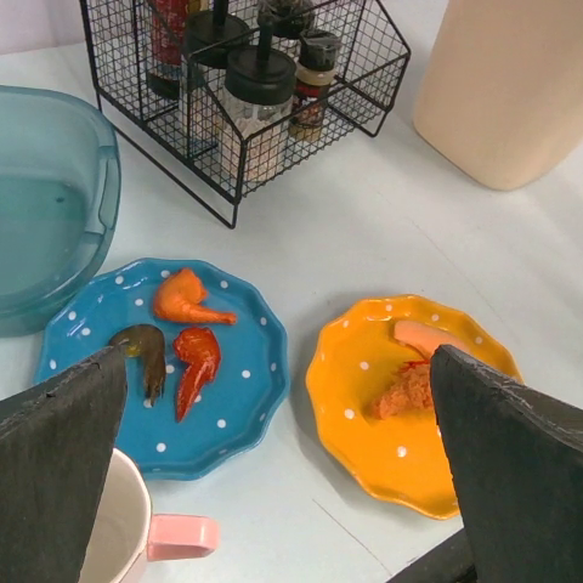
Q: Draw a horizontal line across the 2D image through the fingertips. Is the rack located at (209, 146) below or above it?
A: above
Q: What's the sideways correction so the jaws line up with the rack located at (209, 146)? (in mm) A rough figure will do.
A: left 75 mm
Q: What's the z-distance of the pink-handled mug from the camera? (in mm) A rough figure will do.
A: around 264 mm
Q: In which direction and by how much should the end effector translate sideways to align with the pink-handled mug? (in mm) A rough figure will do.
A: left 72 mm
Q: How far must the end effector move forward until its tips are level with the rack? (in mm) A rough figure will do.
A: around 391 mm
